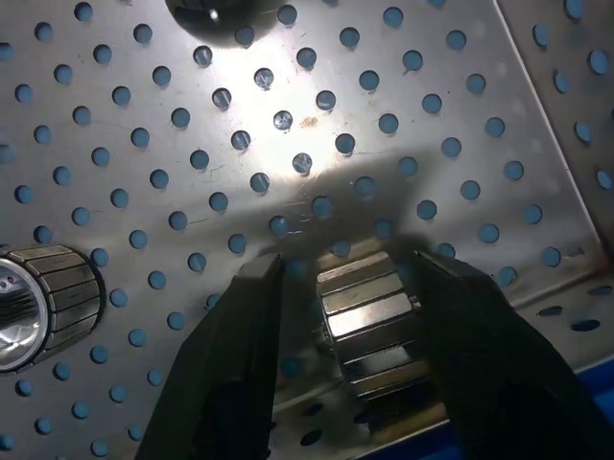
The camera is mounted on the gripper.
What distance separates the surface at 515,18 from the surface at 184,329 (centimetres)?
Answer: 14.2 centimetres
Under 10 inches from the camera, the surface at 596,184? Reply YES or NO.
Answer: YES
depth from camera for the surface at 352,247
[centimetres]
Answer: 11.8 centimetres
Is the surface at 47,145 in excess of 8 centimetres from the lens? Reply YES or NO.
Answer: YES
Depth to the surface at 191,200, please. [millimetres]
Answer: 121 millimetres
